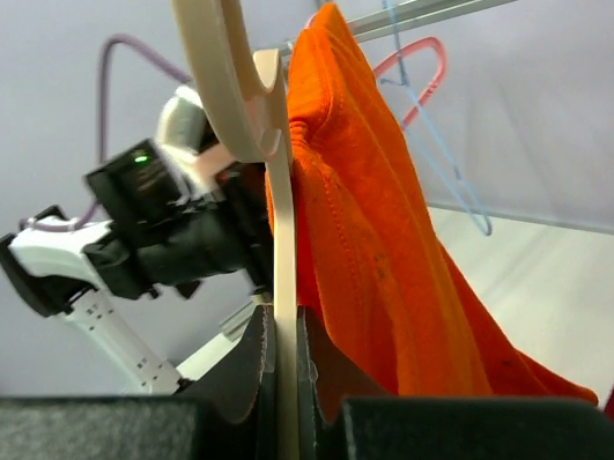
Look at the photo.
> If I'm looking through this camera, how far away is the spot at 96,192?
about 339 millimeters
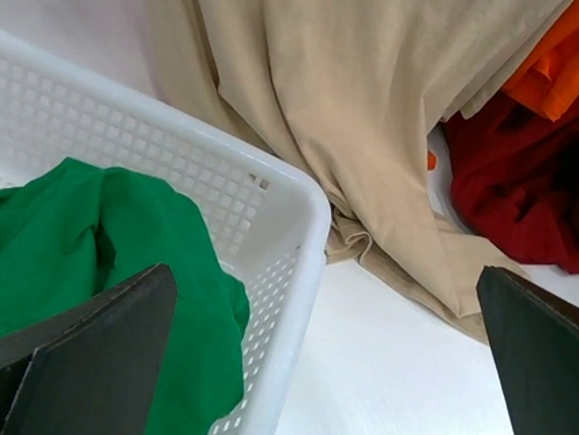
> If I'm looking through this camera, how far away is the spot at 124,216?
about 288 millimeters
